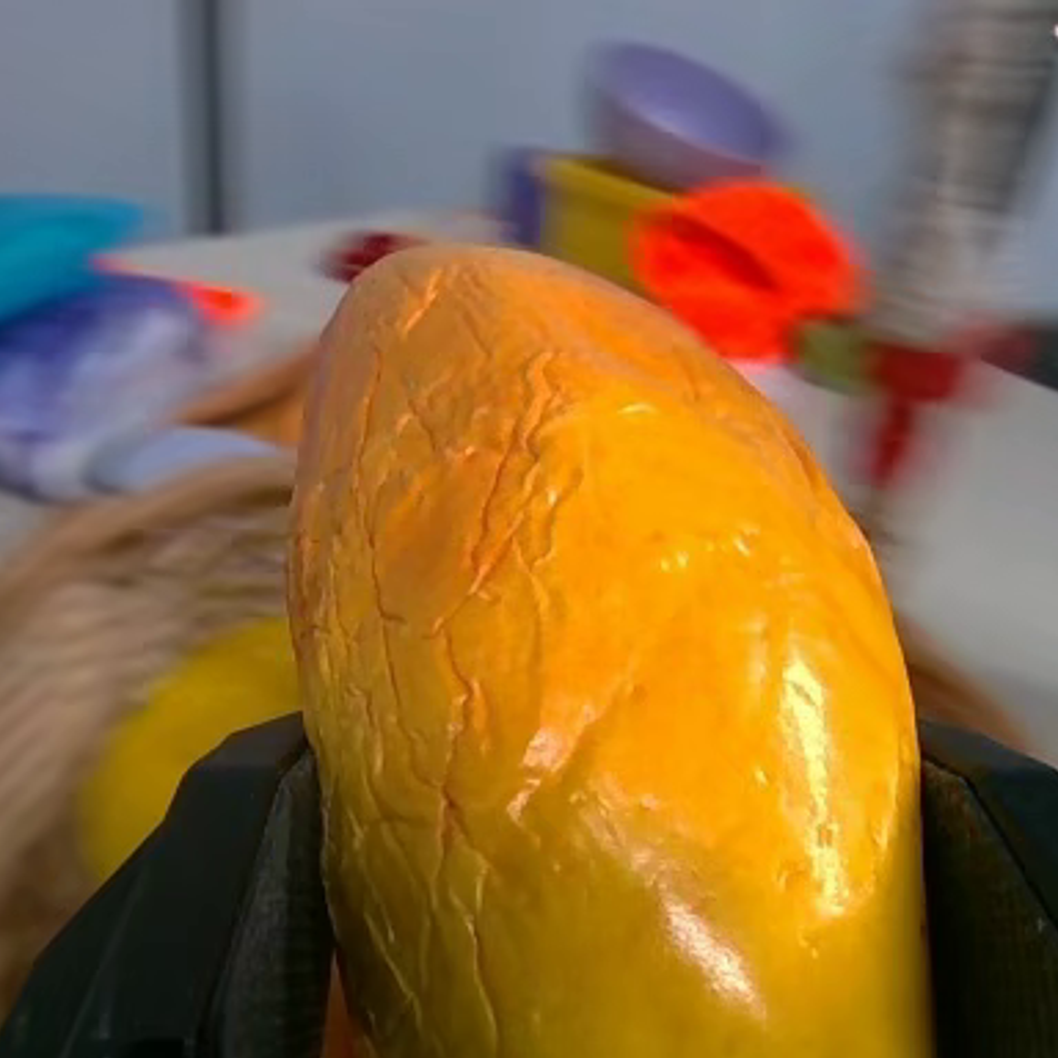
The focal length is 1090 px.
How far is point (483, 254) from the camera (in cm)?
10.2
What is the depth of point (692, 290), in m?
0.58
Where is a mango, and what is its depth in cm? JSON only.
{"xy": [604, 742], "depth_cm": 6.8}
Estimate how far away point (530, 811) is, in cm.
6.8
